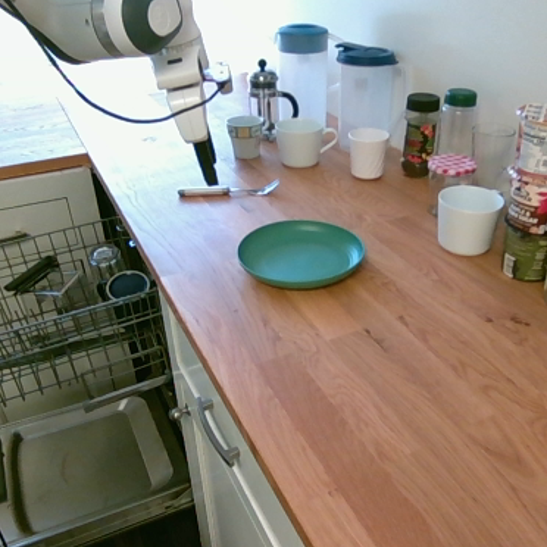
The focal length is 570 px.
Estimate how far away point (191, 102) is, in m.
0.809
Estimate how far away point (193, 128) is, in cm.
82.6
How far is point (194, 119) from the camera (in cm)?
82.0
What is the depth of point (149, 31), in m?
0.720
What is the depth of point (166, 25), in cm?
74.4
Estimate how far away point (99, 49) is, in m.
0.743
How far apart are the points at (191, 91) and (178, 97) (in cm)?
2.1
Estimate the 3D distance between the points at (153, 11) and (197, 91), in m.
0.120
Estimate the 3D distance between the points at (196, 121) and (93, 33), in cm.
17.0
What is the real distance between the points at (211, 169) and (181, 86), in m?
0.153
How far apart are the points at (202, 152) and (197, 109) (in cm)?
9.0
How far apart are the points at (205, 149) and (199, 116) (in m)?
0.077
